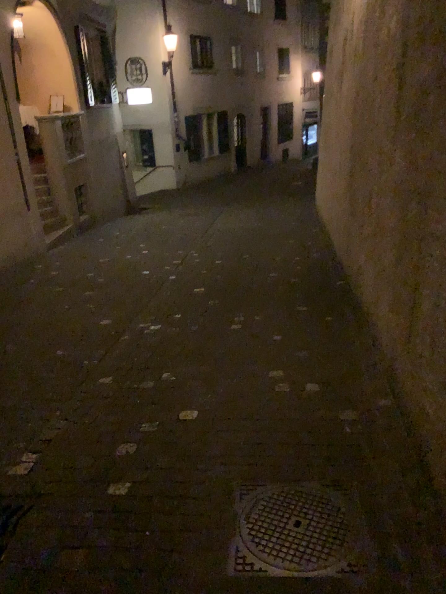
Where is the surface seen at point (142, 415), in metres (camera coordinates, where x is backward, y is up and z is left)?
(-2.82, -0.72, 0.46)

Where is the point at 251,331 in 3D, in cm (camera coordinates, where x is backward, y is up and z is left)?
(-401, -34, -24)

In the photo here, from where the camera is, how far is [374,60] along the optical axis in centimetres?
368

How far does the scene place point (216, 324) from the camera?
4.23 metres

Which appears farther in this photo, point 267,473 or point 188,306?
point 188,306

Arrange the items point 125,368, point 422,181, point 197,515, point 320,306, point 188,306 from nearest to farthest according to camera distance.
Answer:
point 197,515 < point 422,181 < point 125,368 < point 320,306 < point 188,306

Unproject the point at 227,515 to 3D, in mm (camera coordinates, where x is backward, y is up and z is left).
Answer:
(-1979, -907, -23)

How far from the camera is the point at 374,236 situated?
3490 mm

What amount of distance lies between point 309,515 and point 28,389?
81.9 inches

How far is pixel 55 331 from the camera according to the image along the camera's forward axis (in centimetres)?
427

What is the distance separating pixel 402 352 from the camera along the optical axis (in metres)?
2.40

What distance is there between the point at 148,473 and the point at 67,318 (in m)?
2.63

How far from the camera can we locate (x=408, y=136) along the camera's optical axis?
2.42 metres

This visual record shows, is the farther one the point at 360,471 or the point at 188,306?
the point at 188,306

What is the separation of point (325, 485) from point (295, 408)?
0.67 m

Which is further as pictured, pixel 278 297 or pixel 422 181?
pixel 278 297

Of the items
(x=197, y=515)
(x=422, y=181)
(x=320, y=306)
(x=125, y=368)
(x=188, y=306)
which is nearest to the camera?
(x=197, y=515)

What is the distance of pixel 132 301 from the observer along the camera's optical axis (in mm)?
4996

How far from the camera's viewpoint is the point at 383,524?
6.15ft

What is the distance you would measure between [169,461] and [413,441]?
3.75 feet

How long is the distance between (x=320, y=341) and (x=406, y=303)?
4.46 feet

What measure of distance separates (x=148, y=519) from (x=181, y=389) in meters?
1.16

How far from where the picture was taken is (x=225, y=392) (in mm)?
3031
